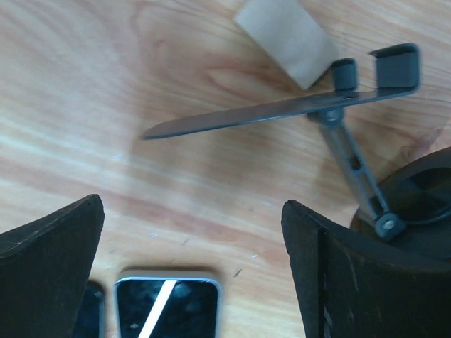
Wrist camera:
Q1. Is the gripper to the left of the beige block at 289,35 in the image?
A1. Yes.

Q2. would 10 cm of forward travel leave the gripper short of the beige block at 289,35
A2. No.

